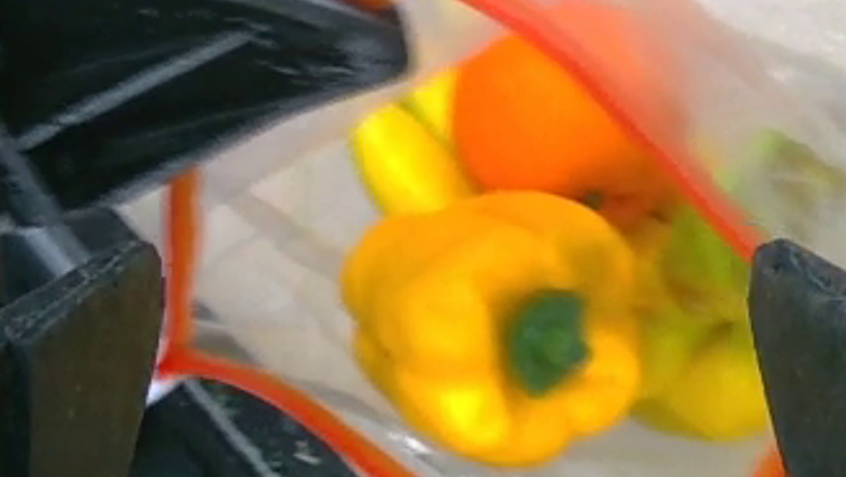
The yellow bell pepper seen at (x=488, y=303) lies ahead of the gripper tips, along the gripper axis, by 0.045 meters.
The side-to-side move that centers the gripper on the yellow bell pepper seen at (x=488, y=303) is 0.007 meters right.
